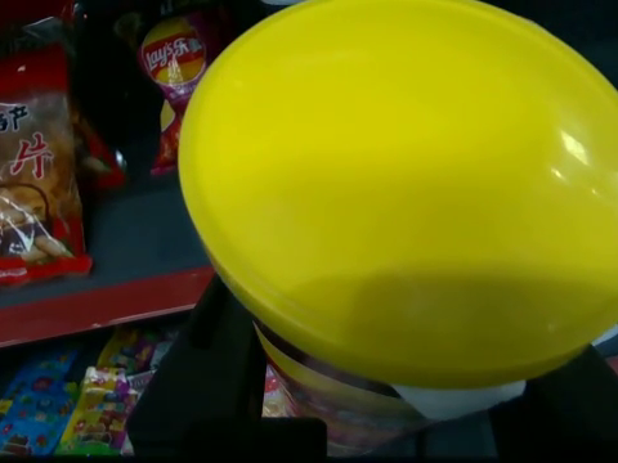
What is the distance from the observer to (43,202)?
1.455 ft

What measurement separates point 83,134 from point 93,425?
0.52 metres

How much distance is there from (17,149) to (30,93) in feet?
0.23

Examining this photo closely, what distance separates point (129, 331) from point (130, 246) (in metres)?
0.49

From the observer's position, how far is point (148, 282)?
1.341 ft

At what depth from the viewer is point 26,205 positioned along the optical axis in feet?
1.44

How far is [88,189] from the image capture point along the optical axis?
545 mm

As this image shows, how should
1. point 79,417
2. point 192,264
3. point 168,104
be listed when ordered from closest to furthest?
1. point 192,264
2. point 168,104
3. point 79,417

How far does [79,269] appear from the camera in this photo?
431 millimetres

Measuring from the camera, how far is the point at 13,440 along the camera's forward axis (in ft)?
2.58

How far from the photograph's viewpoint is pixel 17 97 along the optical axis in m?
0.48

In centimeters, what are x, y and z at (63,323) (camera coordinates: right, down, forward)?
(-24.2, 9.2, 42.8)

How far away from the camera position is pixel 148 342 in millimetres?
848

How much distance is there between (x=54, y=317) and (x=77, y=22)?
356 millimetres

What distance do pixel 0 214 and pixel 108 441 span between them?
1.533 feet

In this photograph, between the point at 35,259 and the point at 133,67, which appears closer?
the point at 35,259

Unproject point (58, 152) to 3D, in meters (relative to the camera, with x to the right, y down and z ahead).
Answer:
(-0.270, -0.086, 0.471)

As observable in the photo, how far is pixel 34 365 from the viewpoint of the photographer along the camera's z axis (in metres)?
0.87

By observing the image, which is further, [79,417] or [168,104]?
[79,417]

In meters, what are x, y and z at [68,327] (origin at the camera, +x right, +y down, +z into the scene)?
(-0.237, 0.096, 0.428)

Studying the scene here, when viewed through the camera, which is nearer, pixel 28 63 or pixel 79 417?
pixel 28 63

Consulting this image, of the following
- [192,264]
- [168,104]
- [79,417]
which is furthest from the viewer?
[79,417]

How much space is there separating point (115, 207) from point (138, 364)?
1.387 feet
